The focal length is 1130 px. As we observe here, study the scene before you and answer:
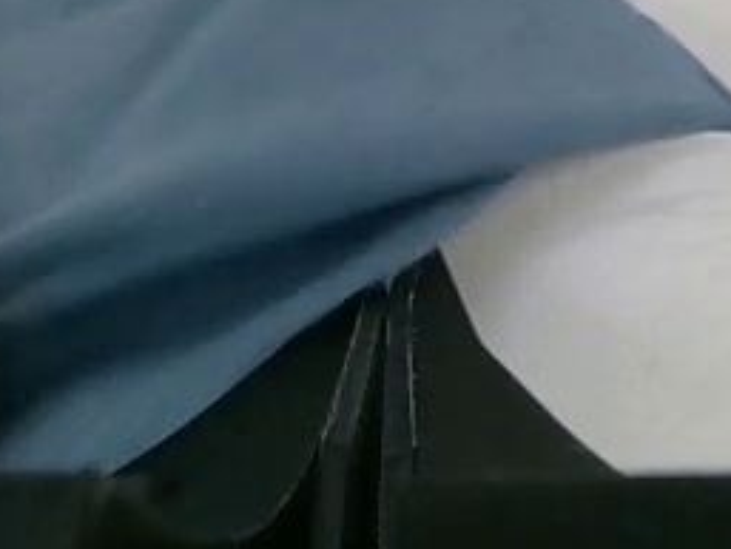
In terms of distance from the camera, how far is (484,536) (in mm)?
34

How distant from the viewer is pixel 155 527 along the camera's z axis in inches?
1.65

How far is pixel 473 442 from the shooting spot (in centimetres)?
8.5

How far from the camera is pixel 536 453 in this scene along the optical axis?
3.22 inches

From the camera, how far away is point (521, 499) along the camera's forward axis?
1.35 inches

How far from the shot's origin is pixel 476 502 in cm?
3.4

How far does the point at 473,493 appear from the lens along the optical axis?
3.5 centimetres

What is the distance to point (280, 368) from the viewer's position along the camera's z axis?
103 mm
